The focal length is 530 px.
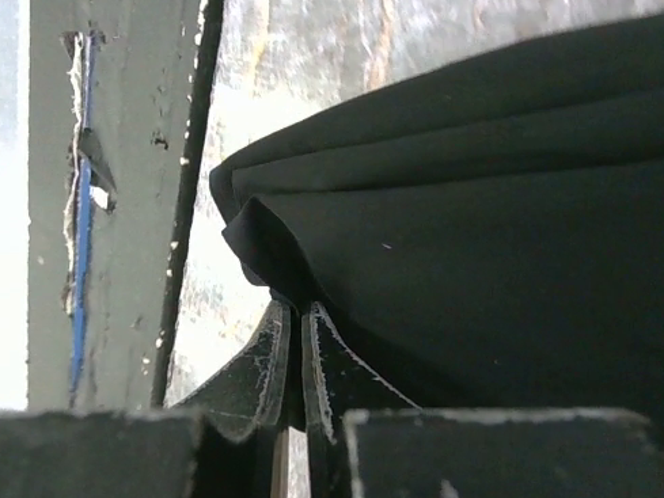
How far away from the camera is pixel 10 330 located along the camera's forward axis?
0.306m

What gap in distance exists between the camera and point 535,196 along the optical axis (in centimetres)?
10.8

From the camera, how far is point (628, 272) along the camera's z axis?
10.1 cm

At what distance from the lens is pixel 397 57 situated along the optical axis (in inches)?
4.95

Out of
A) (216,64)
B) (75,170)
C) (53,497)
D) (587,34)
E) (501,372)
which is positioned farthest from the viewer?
(75,170)

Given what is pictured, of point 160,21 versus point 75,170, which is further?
point 75,170

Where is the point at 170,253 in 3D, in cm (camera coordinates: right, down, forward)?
(-6.0, 0.1, 19.7)

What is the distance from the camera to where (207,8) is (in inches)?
6.40

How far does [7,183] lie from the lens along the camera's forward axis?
271 millimetres

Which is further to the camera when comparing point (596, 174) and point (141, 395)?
point (141, 395)

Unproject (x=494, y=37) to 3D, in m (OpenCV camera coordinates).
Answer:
(0.034, -0.044, 0.111)

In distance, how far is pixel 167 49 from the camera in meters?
0.177

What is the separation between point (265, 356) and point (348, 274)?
0.139 ft

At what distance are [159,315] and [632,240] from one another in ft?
0.547

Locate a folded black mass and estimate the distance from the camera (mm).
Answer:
(490,228), 114 mm

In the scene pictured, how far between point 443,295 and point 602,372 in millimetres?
36

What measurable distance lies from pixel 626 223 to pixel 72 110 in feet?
0.677

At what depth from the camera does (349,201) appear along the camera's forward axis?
135 millimetres
